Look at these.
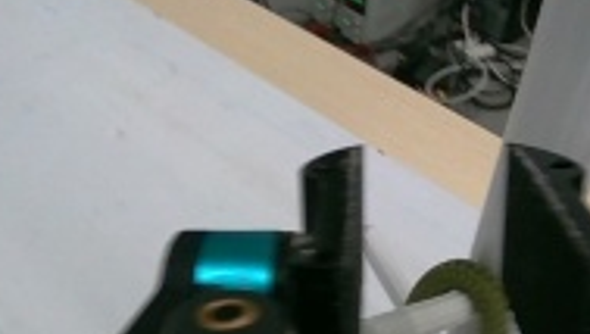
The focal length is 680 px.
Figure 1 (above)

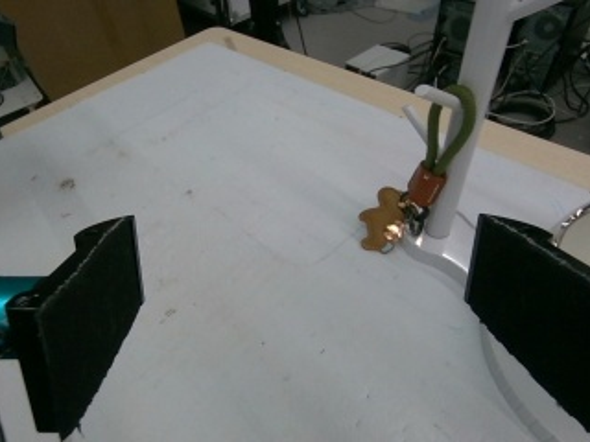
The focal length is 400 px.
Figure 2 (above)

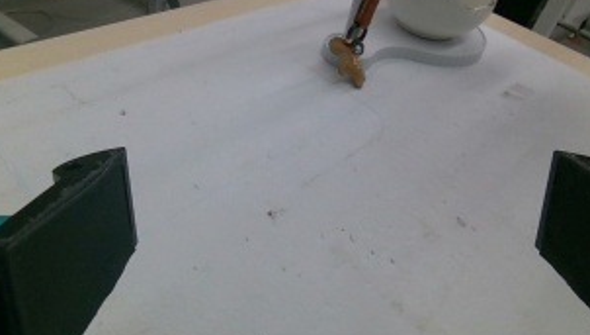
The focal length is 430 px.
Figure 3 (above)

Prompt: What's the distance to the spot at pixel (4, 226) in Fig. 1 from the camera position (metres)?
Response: Around 0.349 m.

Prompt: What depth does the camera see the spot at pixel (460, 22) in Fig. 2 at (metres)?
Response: Looks like 1.474 m.

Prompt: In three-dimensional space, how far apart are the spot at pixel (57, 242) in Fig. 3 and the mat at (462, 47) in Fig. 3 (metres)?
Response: 0.540 m or so.

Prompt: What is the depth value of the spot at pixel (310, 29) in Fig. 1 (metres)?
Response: 1.603 m.

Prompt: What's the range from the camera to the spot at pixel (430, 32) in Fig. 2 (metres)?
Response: Close to 2.082 m.

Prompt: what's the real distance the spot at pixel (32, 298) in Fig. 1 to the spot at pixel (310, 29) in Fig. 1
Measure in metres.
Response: roughly 1.349 m

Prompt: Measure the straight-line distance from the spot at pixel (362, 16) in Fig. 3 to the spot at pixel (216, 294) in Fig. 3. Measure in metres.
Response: It comes to 0.309 m.

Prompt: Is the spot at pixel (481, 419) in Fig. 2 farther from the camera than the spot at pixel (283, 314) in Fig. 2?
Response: no

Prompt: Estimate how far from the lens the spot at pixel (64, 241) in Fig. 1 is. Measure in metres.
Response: It's roughly 0.342 m from the lens.

